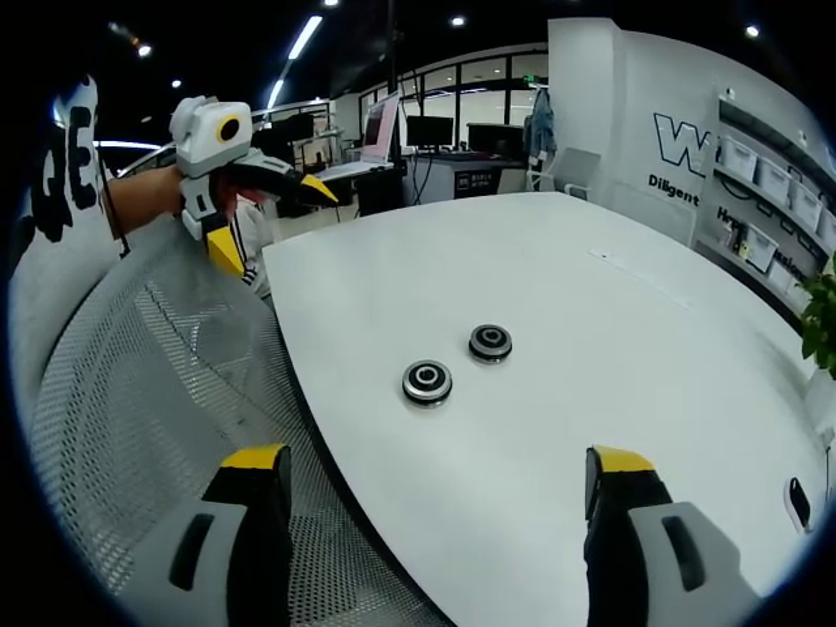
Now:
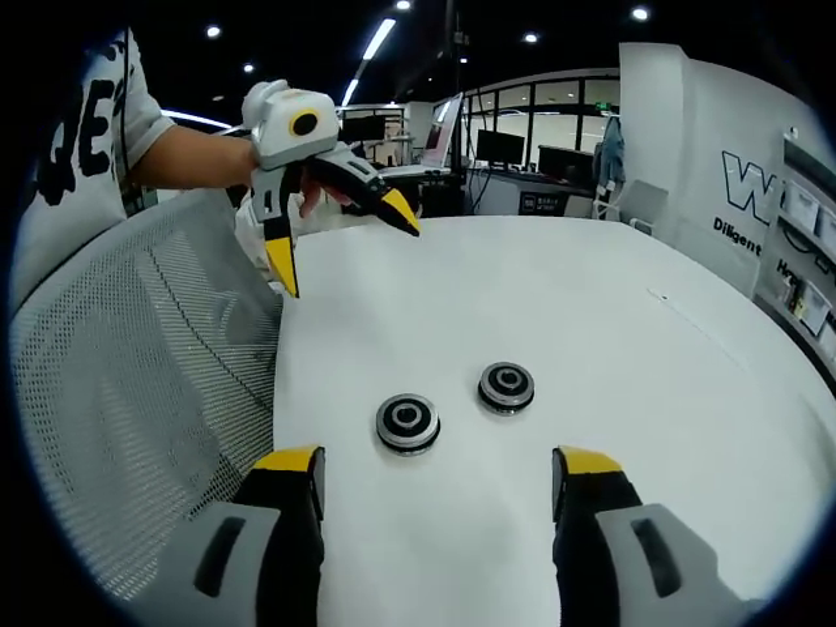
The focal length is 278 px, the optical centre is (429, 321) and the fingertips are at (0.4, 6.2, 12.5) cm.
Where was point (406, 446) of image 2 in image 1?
[431, 398]
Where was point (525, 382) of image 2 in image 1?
[504, 336]
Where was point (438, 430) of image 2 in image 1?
[451, 383]
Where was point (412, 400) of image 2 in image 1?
[427, 364]
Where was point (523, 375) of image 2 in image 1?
[501, 332]
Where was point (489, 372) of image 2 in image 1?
[476, 333]
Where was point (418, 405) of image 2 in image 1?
[433, 367]
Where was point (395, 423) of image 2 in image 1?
[419, 382]
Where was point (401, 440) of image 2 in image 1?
[427, 394]
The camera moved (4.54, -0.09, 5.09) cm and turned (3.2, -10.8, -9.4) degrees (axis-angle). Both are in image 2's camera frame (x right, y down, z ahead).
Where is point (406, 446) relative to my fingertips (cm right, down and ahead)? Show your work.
Match in image 1: (431, 398)
Lens distortion: small
Without the rotation = (431, 398) rotated by (-3.2, 10.8, 9.4) degrees = (470, 420)
Shift in x = 470 - 406 = 64 px
Pixels from centre = 470 - 429 = 41 px
Depth = (focal length × move right - pixels from centre × move ahead) / shift = (278 × 4.54 - 41 × 5.09) / 64 = (1262.12 - 208.69) / 64 = 1053.43 / 64 = 16.5 cm
Right of the camera ≈ -1.4 cm
Down from the camera ≈ 8.0 cm
Offset = (right, down, depth) - fingertips = (-1.4, 8.0, 16.5) - (0.4, 6.2, 12.5) = (-1.8, 1.8, 4.0) cm
Would closing now pinch that exact spot? no
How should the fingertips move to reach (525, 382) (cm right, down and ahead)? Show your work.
Match in image 1: (504, 336)
Lens distortion: too large to triangulate
Depth by eye ≈ 20.0 cm
Right of the camera ≈ 7.4 cm
Down from the camera ≈ 4.6 cm
Offset = (right, down, depth) - fingertips = (7.4, 4.6, 20.0) - (0.4, 6.2, 12.5) = (7.0, -1.6, 7.5) cm
Would closing now pinch that exact spot? no
